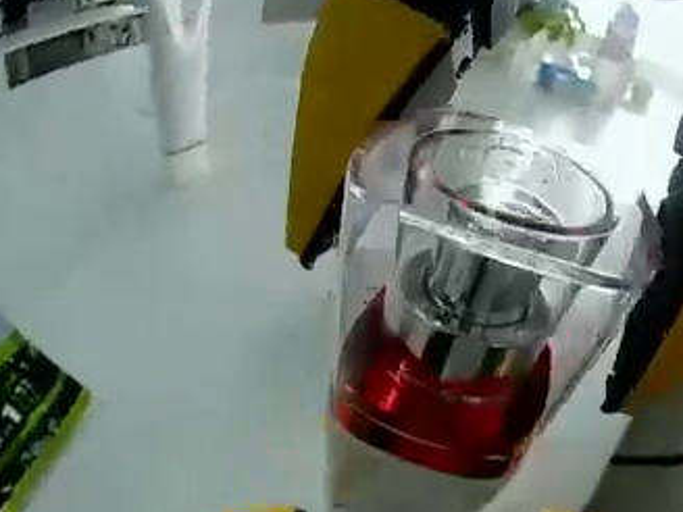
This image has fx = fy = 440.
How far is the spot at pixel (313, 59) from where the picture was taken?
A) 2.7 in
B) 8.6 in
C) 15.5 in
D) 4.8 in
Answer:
A) 2.7 in
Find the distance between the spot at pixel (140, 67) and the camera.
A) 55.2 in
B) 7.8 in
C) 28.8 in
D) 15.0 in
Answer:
C) 28.8 in
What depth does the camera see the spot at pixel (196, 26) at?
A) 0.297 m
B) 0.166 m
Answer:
A) 0.297 m
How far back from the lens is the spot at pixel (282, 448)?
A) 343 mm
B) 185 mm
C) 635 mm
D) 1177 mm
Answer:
B) 185 mm
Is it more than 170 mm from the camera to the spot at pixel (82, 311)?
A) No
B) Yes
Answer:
B) Yes
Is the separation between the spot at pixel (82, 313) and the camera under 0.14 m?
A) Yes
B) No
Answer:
B) No
